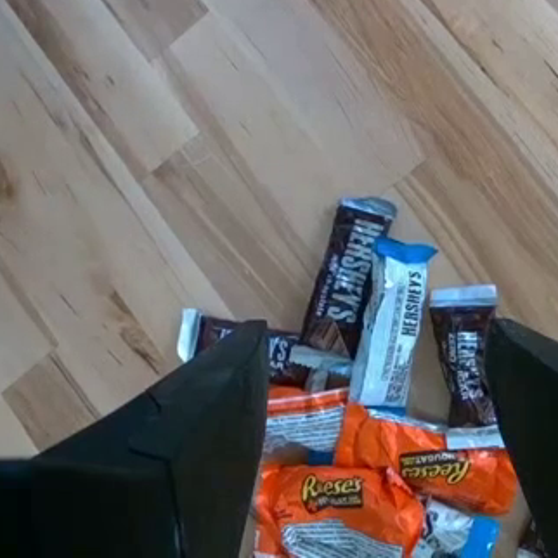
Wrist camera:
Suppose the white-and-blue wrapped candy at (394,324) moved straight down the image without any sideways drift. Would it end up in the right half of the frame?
Yes
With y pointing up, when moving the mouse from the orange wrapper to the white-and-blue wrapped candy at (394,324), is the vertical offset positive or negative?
Positive
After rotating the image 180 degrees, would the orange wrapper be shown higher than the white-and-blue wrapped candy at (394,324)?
Yes
